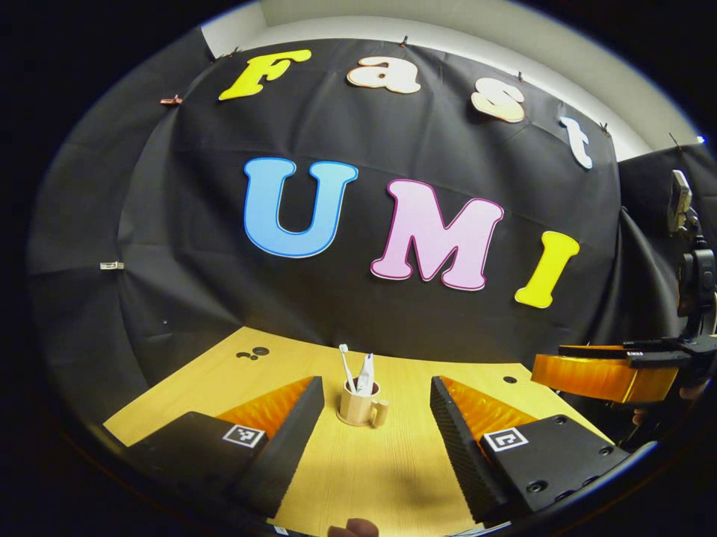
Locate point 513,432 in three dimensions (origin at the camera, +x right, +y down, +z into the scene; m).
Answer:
(0.060, 0.076, 0.058)

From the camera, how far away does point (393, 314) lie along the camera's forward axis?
71.6 cm

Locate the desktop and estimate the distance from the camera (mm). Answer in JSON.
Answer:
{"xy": [203, 381], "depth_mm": 437}

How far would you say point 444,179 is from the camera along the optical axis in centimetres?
60.9

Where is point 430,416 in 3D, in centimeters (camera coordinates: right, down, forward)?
(16.6, 41.3, 46.0)

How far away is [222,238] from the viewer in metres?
0.683

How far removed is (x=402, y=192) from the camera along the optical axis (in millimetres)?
624

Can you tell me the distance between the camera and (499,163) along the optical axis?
1.901ft

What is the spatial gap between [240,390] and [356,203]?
2.066ft

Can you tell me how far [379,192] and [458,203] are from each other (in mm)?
232

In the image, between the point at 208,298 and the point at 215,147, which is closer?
the point at 215,147

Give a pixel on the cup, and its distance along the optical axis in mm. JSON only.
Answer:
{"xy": [358, 409], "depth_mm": 412}

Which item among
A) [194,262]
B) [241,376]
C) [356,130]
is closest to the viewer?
[241,376]

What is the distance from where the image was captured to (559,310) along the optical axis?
64.7 cm

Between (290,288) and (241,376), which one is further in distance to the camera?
(290,288)

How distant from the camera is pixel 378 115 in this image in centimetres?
57.3

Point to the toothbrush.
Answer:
[346,365]

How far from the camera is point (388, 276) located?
0.678 metres

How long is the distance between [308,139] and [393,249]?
45.0cm

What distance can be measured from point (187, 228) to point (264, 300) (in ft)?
1.323
